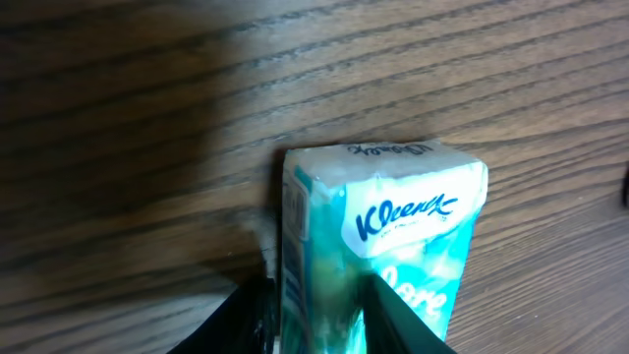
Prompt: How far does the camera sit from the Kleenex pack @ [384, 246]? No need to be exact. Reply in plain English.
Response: 78 mm from the camera.

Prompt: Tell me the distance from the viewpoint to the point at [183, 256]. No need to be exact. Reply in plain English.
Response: I'd estimate 86 mm.

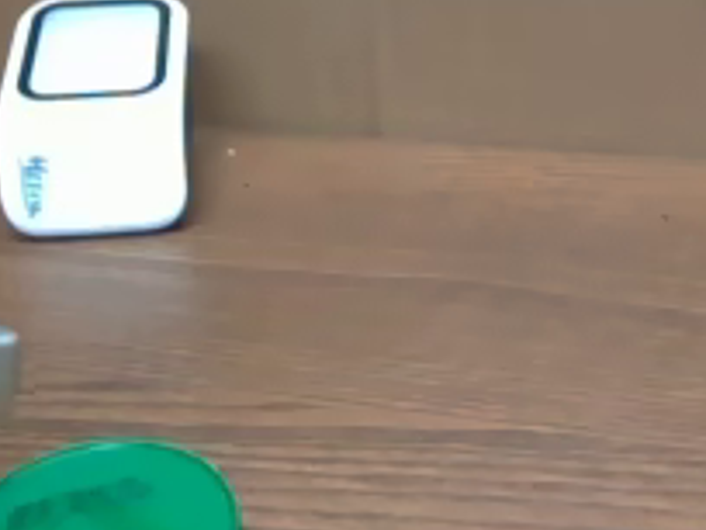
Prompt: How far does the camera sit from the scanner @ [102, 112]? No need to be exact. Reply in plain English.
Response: 539 mm from the camera.

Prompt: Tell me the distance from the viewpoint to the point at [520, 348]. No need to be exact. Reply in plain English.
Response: I'd estimate 458 mm.

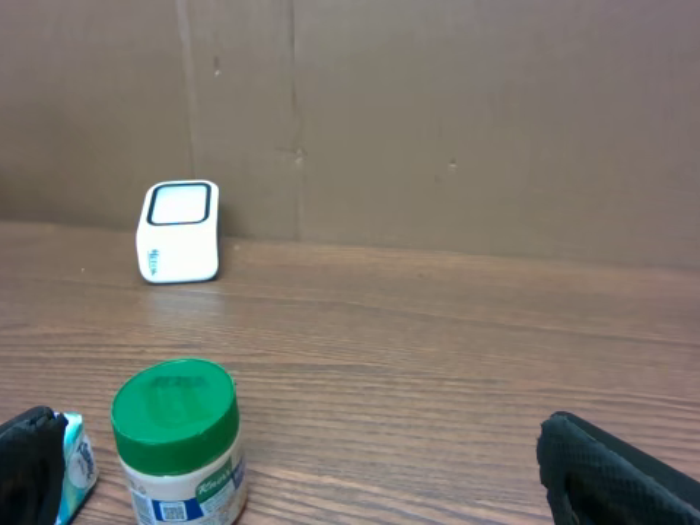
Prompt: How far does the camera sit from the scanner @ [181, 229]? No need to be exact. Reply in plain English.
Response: 524 mm from the camera.

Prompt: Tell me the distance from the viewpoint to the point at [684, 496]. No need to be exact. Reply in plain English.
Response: I'd estimate 66 mm.

